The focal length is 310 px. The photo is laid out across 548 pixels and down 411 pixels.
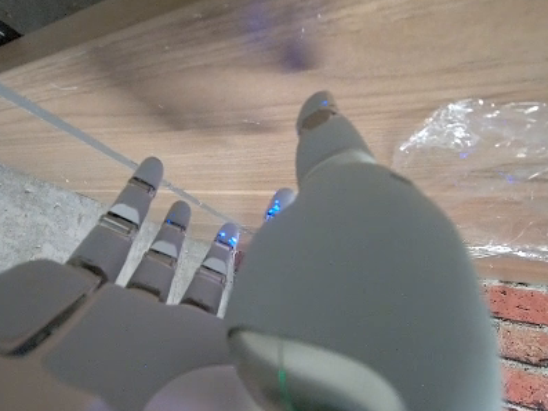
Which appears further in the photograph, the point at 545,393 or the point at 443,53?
the point at 545,393

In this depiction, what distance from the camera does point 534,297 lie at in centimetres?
67.5

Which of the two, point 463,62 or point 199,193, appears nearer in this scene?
point 463,62

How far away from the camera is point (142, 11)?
0.133 meters

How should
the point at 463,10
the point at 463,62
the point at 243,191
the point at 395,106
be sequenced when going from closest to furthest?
the point at 463,10, the point at 463,62, the point at 395,106, the point at 243,191

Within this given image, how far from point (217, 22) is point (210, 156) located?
0.138 meters

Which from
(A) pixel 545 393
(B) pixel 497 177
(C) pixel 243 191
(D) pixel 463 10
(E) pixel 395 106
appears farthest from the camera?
(A) pixel 545 393

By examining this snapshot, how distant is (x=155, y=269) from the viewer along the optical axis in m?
0.114

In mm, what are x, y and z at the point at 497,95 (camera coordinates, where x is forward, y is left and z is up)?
(165, -99, 45)

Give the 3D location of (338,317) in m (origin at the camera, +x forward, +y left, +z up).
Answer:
(0.049, -0.010, -0.016)

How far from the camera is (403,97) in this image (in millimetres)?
170

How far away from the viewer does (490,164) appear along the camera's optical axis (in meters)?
0.228

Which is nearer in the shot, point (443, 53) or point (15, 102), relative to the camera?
point (443, 53)

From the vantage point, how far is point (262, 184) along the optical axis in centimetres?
31.2

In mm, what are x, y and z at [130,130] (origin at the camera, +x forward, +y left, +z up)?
(229, 113, 54)

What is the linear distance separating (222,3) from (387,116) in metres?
0.105

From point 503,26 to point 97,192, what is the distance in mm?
458

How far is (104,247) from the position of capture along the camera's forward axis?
3.87 inches

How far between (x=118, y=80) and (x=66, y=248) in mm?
395

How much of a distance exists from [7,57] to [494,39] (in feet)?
0.826

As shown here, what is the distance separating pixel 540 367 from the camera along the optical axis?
0.641m

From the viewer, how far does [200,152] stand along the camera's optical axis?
0.256 meters

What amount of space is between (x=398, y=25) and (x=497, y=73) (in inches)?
2.04
